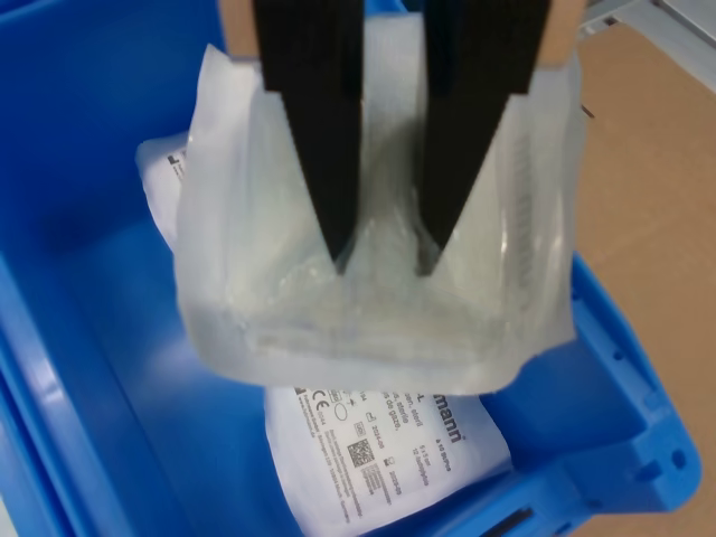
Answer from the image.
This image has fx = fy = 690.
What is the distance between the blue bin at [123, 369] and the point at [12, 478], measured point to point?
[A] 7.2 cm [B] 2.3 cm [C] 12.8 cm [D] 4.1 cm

C

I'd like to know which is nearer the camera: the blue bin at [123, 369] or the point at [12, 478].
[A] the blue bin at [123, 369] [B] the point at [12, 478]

B

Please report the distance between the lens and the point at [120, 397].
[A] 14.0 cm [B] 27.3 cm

B

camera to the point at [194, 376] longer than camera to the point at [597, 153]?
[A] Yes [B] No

B

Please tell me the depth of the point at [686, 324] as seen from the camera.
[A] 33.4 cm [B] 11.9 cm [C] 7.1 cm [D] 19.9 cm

A

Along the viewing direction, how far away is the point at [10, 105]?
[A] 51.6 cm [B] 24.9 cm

B

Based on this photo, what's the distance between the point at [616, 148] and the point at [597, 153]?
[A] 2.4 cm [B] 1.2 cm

B

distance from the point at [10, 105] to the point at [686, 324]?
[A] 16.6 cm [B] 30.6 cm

B

